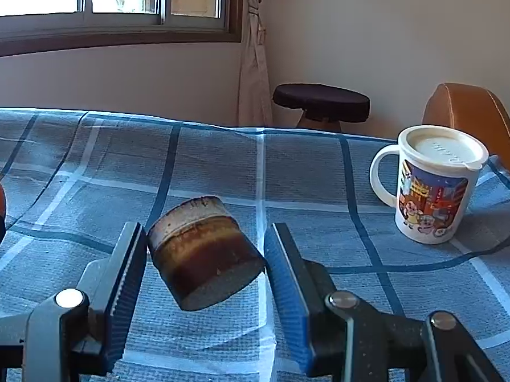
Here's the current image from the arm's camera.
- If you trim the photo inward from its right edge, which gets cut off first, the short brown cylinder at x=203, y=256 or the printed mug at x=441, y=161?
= the printed mug
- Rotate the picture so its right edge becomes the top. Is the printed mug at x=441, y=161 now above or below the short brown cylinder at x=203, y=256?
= above
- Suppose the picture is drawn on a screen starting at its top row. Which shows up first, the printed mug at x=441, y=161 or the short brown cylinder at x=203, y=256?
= the printed mug
